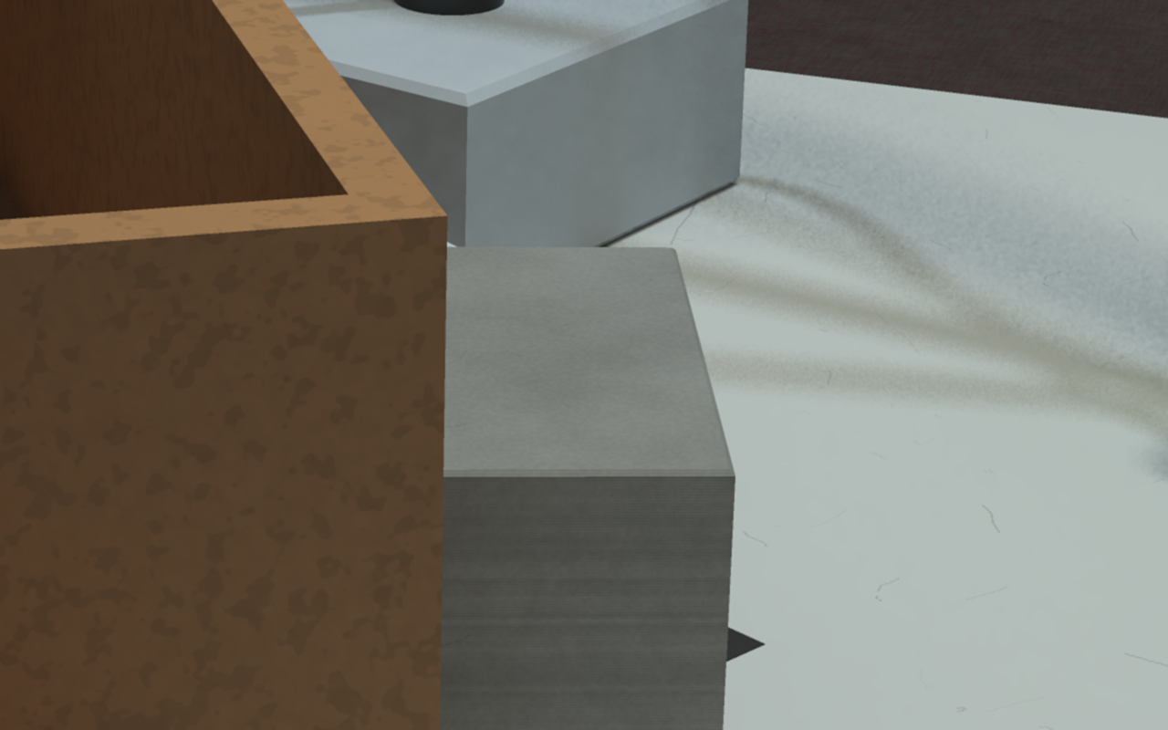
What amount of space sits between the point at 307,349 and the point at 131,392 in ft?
0.079

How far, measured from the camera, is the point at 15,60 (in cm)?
79.3

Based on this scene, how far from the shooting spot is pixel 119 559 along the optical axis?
48.2cm

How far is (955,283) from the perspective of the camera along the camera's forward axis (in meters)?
0.797

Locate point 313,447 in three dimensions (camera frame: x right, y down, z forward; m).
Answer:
(-0.037, 0.011, 0.484)

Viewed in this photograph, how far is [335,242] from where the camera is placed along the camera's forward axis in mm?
473

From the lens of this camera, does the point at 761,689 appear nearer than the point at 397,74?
Yes

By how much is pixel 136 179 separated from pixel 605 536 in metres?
0.150

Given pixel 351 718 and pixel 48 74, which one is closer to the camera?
pixel 351 718

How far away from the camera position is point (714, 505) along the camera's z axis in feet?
1.775

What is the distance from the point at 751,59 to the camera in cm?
390.6

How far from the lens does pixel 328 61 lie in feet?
1.764

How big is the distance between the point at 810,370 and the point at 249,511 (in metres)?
0.279

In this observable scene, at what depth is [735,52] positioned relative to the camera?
83.8cm

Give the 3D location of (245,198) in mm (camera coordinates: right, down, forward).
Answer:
(-52, -26, 553)

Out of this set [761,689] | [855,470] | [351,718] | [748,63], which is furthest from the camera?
[748,63]

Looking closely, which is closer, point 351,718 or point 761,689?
point 351,718

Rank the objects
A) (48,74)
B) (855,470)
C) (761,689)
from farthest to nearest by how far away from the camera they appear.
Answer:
(48,74) > (855,470) > (761,689)

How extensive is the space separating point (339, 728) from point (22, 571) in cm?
5.2

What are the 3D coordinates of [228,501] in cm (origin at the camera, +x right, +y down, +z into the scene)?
(-4.8, 1.8, 48.3)

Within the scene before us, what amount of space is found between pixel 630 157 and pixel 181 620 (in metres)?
0.339

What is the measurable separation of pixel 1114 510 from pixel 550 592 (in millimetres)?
178

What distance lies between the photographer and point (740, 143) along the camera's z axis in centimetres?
85.0
